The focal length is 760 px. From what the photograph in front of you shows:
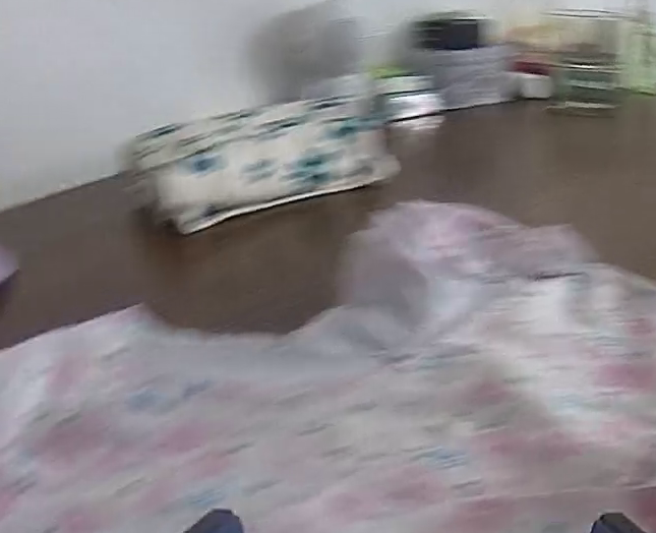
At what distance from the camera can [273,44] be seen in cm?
76.3

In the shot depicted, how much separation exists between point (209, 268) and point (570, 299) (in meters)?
0.21

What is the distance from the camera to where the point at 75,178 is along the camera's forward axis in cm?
69.9

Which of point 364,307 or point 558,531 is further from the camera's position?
point 364,307

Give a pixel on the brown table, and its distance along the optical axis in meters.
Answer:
(624, 191), 0.526 meters

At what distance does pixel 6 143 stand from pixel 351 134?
0.33 metres

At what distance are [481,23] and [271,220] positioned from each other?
1.406ft

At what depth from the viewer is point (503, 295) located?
376 mm

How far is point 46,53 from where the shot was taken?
647mm

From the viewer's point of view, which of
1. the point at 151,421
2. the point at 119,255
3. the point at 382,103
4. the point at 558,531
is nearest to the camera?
the point at 558,531

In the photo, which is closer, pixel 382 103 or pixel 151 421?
pixel 151 421

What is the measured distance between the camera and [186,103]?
2.417ft

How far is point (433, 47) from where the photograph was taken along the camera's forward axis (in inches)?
32.62

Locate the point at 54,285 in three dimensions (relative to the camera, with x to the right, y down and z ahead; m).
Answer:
(-0.177, 0.009, 0.467)

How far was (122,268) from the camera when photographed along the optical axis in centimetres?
47.8

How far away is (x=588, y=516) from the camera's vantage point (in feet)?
0.74

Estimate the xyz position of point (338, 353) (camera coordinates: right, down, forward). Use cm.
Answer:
(0.4, 3.9, 33.9)

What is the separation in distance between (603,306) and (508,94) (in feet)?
1.75

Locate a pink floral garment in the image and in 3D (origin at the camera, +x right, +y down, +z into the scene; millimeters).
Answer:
(317, 425), at (-4, 62, 291)
